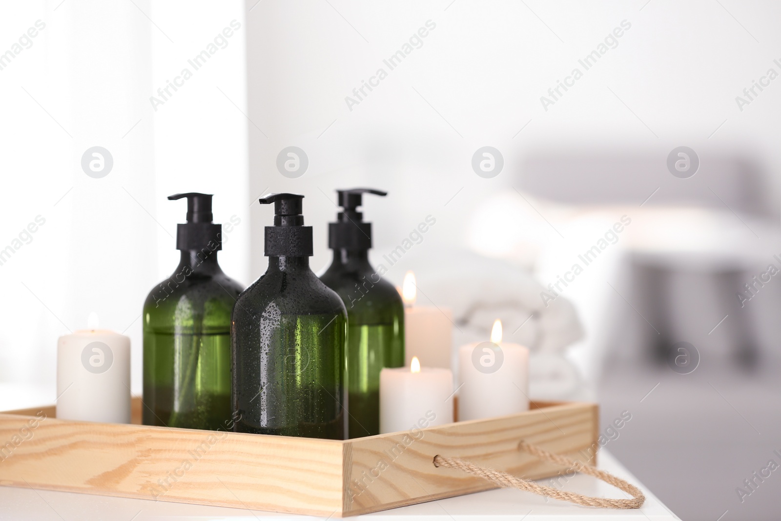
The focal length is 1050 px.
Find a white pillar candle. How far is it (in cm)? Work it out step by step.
Position in the image: (93, 376)
Edges: (91, 316), (96, 421)
Apparent span = √((96 - 91)² + (421 - 316)²) = 105 px
Actual span ≈ 7.8 cm
Distance from the camera = focal length × actual span / apparent span = 1050 × 7.8 / 105 = 78.0 cm
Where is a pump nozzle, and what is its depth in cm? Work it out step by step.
Position in the image: (287, 227)
Edges: (281, 194), (292, 256)
Apparent span = √((292 - 281)² + (256 - 194)²) = 63 px
Actual span ≈ 4.3 cm
Distance from the camera = focal length × actual span / apparent span = 1050 × 4.3 / 63 = 71.7 cm
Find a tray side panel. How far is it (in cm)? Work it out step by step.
Position in the image: (465, 441)
Edges: (343, 485), (597, 424)
Apparent span = √((597 - 343)² + (485 - 424)²) = 261 px
Actual span ≈ 18.0 cm
Distance from the camera = focal length × actual span / apparent span = 1050 × 18.0 / 261 = 72.4 cm
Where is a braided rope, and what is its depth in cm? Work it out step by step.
Position in the image: (550, 489)
Edges: (433, 460), (644, 496)
Apparent span = √((644 - 433)² + (496 - 460)²) = 214 px
Actual span ≈ 14.6 cm
Distance from the camera = focal length × actual span / apparent span = 1050 × 14.6 / 214 = 71.6 cm
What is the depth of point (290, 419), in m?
0.688
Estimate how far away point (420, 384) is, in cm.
74.9
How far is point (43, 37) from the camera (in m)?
1.055
